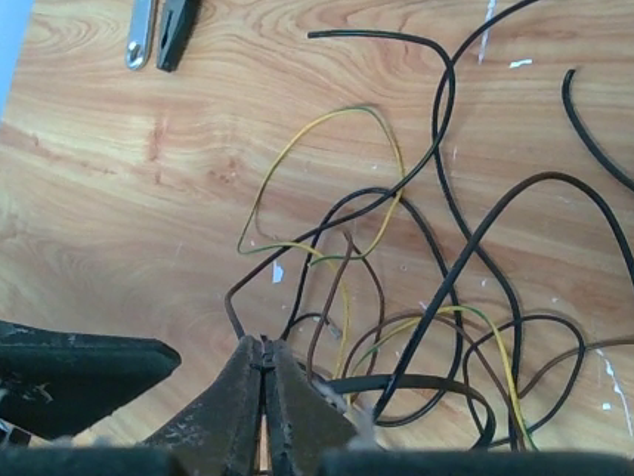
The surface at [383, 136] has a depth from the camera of 0.30m.
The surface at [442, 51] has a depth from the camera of 0.29m.
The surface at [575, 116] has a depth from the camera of 0.25m.
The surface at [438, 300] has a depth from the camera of 0.26m.
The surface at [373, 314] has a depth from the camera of 0.28m.
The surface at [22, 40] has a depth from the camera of 0.64m.
